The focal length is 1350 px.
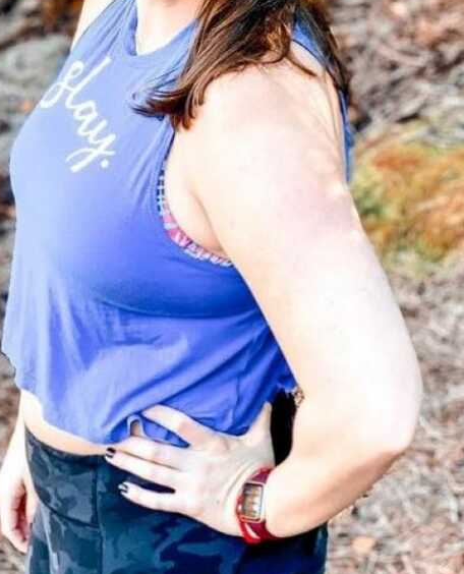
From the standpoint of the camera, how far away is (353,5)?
4759 mm

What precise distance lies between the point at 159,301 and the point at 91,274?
0.26 ft

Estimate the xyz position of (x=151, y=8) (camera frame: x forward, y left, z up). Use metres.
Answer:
(1.63, 0.10, 0.34)

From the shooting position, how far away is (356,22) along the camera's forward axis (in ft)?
15.4

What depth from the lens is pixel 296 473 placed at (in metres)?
1.49

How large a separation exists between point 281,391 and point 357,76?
2.97 meters

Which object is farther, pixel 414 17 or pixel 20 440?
pixel 414 17

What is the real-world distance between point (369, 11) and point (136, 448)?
3409mm

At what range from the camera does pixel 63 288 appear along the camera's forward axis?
1.52m

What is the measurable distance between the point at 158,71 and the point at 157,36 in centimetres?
11

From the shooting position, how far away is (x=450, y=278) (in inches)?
143

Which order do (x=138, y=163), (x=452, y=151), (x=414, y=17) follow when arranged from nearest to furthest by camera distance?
(x=138, y=163), (x=452, y=151), (x=414, y=17)

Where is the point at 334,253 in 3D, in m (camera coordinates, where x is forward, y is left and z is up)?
(1.34, -0.10, 0.03)

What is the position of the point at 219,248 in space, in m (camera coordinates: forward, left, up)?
(1.42, 0.01, 0.04)

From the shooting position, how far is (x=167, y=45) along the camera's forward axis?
1.56 m

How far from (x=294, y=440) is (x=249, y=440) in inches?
5.9

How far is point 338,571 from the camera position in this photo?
2.91 m

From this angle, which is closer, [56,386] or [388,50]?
[56,386]

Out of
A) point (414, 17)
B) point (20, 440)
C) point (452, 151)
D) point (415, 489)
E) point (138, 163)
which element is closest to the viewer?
point (138, 163)

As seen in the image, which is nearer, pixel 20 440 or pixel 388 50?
pixel 20 440

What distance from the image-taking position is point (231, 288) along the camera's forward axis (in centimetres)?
146

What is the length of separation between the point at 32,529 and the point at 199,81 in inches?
31.8

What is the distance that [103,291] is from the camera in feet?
4.88
